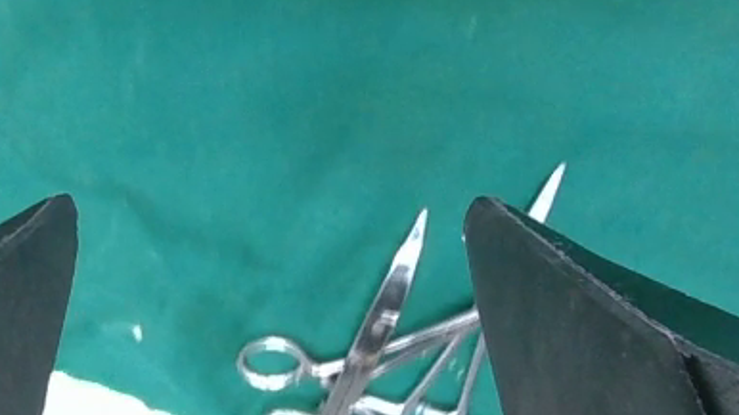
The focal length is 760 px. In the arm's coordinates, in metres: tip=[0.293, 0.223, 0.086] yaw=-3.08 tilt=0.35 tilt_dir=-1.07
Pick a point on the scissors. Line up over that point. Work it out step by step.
Scissors: pixel (429, 333)
Going straight down, the gripper lands at: (315, 45)
Error right in the image ~ 0.044 m
Error up in the image ~ -0.115 m
Image right, in the arm's axes = (cos(yaw), sin(yaw)) = (cos(-3.08), sin(-3.08)) = (-0.998, -0.062)
Image up, in the arm's axes = (-sin(yaw), cos(yaw)) = (0.062, -0.998)
Move = error right * image right + error up * image up = 0.044 * (-0.998, -0.062) + (-0.115) * (0.062, -0.998) = (-0.051, 0.112) m
Target = tip + move = (0.293, 0.223) + (-0.051, 0.112) = (0.242, 0.335) m
Distance to move = sqrt((-0.051)**2 + 0.112**2) = 0.123 m
Lined up to begin with (within 0.02 m)? 0.123 >= 0.02, so no
